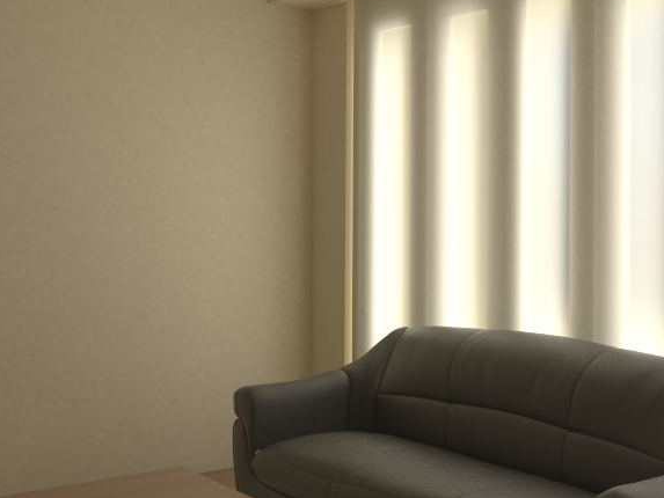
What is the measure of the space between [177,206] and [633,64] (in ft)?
8.49

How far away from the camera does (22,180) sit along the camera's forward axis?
509 centimetres

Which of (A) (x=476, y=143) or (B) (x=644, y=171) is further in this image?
(A) (x=476, y=143)

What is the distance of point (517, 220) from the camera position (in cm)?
460

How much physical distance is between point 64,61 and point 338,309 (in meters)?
1.98

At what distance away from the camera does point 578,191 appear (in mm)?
4297

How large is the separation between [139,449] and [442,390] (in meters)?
1.88

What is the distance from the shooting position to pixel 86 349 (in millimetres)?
5305

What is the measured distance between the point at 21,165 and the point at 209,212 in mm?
1035

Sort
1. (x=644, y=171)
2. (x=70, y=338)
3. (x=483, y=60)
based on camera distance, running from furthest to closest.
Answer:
1. (x=70, y=338)
2. (x=483, y=60)
3. (x=644, y=171)

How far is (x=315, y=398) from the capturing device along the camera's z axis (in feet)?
15.5

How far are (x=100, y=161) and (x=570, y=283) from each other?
247 cm

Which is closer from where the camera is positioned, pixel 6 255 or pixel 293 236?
pixel 6 255

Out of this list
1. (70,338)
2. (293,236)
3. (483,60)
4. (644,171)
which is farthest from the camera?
(293,236)

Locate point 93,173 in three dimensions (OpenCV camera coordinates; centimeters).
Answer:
(-120, -39, 529)

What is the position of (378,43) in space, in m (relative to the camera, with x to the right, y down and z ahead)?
(0.25, -1.10, 5.44)

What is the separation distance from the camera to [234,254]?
5760mm

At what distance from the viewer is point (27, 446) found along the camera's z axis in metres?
5.16

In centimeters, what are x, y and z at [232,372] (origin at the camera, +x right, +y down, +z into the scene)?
(-55, 68, 578)

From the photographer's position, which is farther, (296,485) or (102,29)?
(102,29)

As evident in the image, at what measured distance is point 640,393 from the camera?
11.8 ft

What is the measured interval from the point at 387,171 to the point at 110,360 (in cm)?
172

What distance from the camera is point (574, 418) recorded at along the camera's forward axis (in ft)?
12.4
